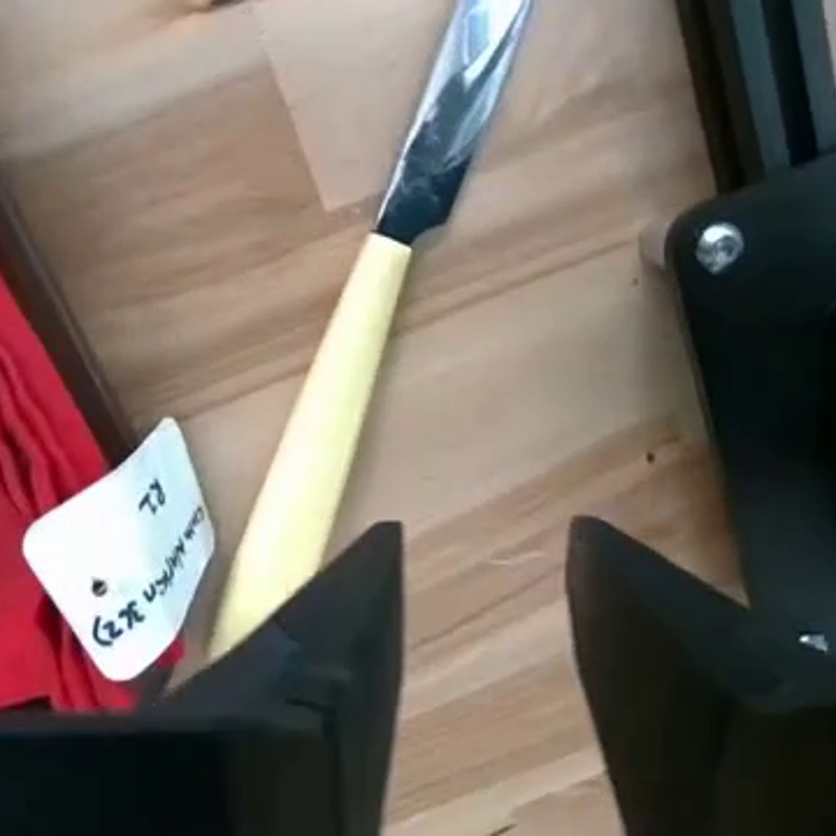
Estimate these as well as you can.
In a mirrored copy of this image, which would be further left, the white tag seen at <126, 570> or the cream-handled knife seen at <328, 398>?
The cream-handled knife

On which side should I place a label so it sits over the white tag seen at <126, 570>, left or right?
Left

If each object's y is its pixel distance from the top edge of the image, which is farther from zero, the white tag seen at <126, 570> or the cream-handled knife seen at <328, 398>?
The white tag

